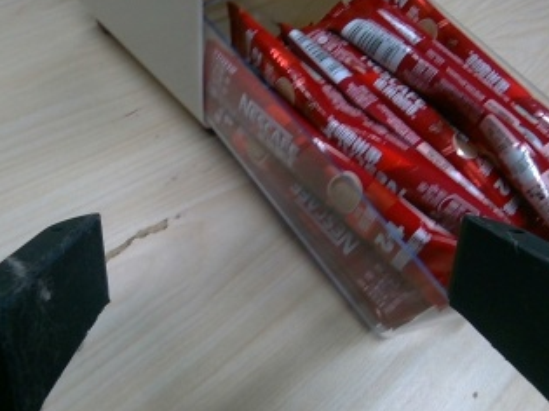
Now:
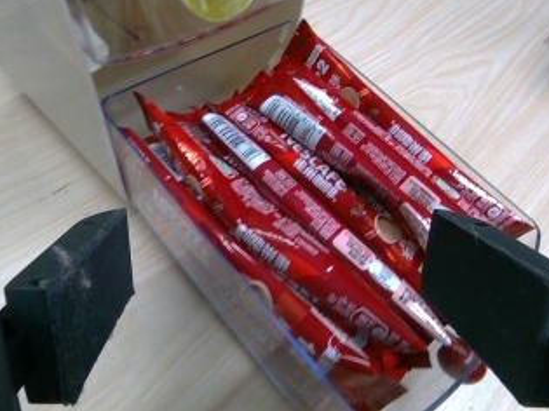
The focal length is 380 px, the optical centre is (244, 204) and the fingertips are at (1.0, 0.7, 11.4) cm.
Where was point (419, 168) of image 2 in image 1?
[497, 93]
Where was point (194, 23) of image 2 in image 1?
out of view
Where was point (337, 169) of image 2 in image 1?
[417, 89]
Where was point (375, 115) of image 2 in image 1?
[453, 46]
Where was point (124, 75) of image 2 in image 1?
out of view
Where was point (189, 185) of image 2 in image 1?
[278, 90]
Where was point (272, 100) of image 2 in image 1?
[355, 23]
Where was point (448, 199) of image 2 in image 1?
[527, 122]
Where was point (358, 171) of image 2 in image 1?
[441, 87]
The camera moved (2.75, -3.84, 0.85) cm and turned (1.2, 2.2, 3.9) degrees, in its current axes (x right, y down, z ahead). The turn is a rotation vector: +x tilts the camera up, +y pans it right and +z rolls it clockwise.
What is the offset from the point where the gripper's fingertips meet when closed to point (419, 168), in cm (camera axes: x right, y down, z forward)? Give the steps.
Same point in image 1: (497, 93)
Lens distortion: small
Corrected for the turn = (497, 93) rotated by (-1.2, -2.2, -3.9) degrees = (467, 88)
Parallax in y = 88 − 168 = -80 px
Pixels from centre = 88 − 204 = -116 px
Depth = (focal length × move down − pixels from centre × move ahead) / parallax = (380 × (-3.84) − (-116) × 0.85) / (-80) = (-1459.2 − (-98.6)) / (-80) = -1360.6 / (-80) = 17.0 cm
Right of the camera = (x − centre x) × depth / focal length = (419 − 244) × 17.0 / 380 = 7.8 cm
Down from the camera = (y − centre y) × depth / focal length = (168 − 204) × 17.0 / 380 = -1.6 cm
Offset = (right, down, depth) − fingertips = (7.8, -1.6, 17.0) − (1.0, 0.7, 11.4) = (6.8, -2.3, 5.6) cm
Is that point where the fingertips would close? no
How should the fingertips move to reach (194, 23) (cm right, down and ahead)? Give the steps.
Same point in image 1: out of view, so can't triangulate
Depth by eye ≈ 15.0 cm
Right of the camera = (x − centre x) × depth / focal length = (194 − 244) × 15.0 / 380 = -2.0 cm
Down from the camera = (y − centre y) × depth / focal length = (23 − 204) × 15.0 / 380 = -7.1 cm
Offset = (right, down, depth) − fingertips = (-2.0, -7.1, 15.0) − (1.0, 0.7, 11.4) = (-3.0, -7.8, 3.6) cm
Is that point where the fingertips would close? no
